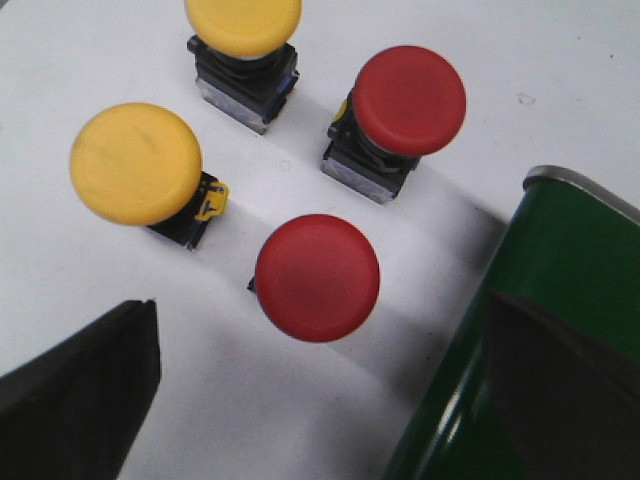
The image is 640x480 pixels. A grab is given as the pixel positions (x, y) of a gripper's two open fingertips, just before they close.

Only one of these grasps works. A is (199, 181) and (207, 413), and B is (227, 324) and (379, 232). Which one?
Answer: B

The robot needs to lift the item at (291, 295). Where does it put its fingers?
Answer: [[264, 210], [358, 356]]

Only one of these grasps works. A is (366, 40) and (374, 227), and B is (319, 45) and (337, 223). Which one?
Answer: A

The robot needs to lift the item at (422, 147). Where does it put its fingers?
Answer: [[323, 86], [453, 176]]

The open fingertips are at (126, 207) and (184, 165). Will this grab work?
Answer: No

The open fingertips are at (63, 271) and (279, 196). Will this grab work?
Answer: No

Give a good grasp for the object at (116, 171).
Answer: [[80, 239], [225, 137]]

